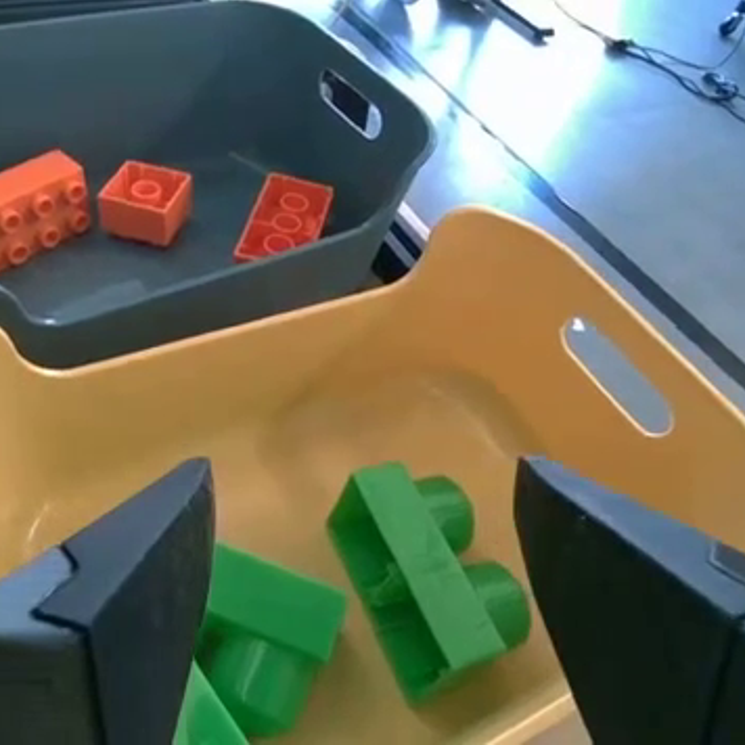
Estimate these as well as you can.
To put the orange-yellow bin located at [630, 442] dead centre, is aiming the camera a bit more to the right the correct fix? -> Yes
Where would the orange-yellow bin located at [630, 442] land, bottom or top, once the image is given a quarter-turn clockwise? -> Bottom
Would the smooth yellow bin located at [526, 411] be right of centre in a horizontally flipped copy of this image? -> No
